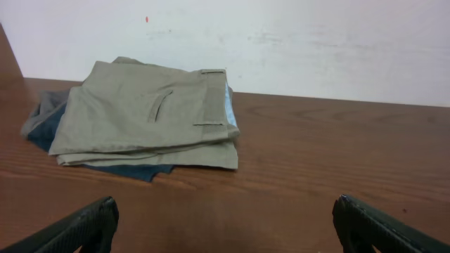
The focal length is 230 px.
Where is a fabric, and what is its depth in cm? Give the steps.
Position in the image: (148, 116)
Edge pixels: (66, 110), (233, 114)
Span in pixels = sqrt((233 - 66)^2 + (114 - 110)^2) = 167 px
Actual span ≈ 26.7 cm
Distance = focal length * actual span / span in pixels = 230 * 26.7 / 167 = 36.8 cm
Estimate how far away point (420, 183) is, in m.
0.36
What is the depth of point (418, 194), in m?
0.34
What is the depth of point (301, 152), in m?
0.41
